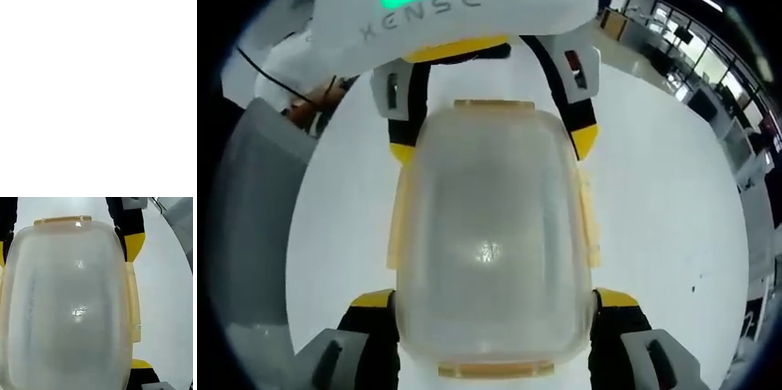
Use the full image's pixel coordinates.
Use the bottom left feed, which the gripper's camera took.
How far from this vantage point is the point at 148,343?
0.145 meters

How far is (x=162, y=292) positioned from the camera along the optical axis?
0.172 m

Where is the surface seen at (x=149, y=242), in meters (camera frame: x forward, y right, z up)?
(0.202, 0.110, 0.100)

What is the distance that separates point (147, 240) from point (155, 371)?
227 mm

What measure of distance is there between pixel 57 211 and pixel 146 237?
0.626ft

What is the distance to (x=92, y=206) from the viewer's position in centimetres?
21.8

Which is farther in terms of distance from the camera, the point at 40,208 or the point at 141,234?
the point at 40,208

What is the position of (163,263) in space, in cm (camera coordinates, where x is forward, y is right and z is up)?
(19.1, 12.9, 5.7)

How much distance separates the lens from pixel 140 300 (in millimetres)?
162

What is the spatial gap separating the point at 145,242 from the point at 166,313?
0.434 ft

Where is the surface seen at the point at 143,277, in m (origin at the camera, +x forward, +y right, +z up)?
(0.174, 0.076, 0.025)

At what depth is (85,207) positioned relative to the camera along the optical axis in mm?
215

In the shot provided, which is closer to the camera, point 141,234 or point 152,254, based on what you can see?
point 141,234

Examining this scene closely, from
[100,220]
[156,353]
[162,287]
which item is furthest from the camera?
[100,220]

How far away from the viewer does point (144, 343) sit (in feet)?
0.475

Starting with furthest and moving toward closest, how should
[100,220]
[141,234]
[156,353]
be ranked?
[100,220]
[156,353]
[141,234]

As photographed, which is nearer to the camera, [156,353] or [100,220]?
[156,353]

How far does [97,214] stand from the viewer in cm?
20.9

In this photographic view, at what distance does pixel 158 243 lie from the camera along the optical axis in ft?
0.680

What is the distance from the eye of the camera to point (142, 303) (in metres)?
0.161

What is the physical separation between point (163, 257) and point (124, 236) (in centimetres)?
14.1

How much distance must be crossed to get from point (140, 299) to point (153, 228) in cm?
18.8

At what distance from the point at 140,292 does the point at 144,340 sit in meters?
0.068
